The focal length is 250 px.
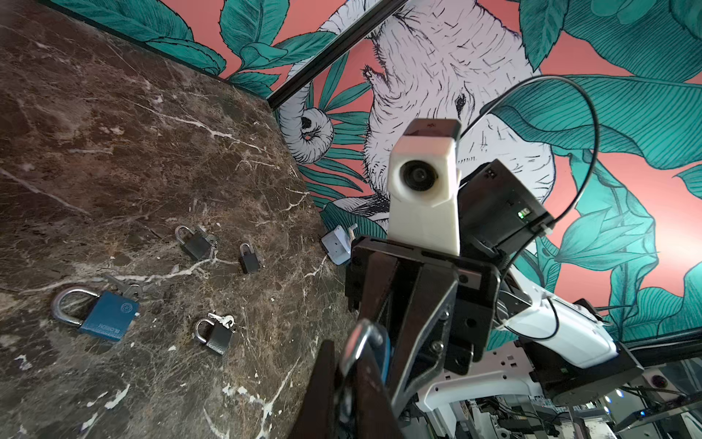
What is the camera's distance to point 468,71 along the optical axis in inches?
25.08

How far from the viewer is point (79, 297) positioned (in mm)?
241

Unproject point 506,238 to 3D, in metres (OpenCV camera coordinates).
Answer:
(0.139, 0.021, 0.209)

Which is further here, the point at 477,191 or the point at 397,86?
the point at 397,86

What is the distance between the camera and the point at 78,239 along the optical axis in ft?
0.844

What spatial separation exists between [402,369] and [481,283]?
0.267ft

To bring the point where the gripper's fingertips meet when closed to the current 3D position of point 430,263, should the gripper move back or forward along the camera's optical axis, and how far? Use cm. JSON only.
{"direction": "forward", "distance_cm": 6.1}

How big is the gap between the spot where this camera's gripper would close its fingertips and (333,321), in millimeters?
529

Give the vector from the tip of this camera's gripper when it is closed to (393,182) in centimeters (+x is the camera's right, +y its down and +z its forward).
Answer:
(2.9, -6.7, 4.7)

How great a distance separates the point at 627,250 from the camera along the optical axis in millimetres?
574

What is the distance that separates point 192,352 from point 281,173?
0.439 meters

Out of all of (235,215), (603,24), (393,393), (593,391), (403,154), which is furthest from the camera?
(603,24)

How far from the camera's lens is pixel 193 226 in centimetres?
37.5

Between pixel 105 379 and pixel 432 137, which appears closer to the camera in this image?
pixel 432 137

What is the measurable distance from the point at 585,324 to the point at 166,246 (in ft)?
1.801

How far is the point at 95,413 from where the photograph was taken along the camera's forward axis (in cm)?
22.0

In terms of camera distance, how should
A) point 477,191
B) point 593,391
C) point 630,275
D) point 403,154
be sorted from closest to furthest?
point 403,154
point 477,191
point 593,391
point 630,275

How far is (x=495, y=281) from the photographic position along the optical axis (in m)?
0.154

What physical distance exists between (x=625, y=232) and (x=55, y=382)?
3.189 feet

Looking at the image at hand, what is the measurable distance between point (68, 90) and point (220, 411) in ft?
1.369

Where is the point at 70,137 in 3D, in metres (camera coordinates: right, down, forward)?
(-0.319, -0.080, 0.287)

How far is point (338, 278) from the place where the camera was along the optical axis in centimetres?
69.2

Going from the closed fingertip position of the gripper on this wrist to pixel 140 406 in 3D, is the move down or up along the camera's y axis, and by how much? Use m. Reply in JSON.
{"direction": "down", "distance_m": 0.132}

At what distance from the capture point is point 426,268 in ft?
0.492

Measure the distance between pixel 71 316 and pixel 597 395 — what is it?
23.27 inches

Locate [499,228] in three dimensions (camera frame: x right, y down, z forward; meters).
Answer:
(0.131, 0.013, 0.207)

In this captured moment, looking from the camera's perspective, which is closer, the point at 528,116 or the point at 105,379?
the point at 105,379
